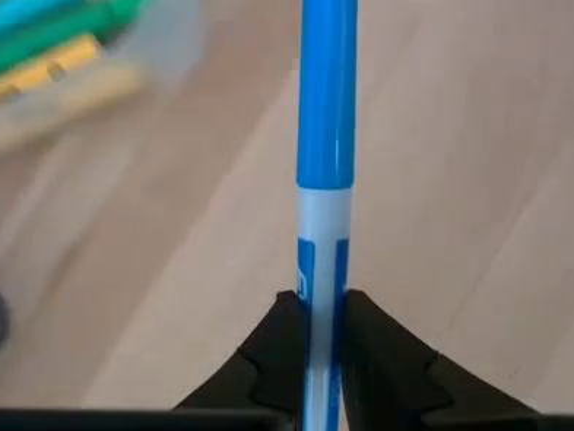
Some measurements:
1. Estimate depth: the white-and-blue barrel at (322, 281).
9.3 cm
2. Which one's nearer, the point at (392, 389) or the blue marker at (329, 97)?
the point at (392, 389)
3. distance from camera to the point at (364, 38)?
26.1 cm
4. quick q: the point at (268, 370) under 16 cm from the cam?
yes
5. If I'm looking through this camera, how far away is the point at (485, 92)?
25.4 cm
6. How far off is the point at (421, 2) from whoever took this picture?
26.3 cm
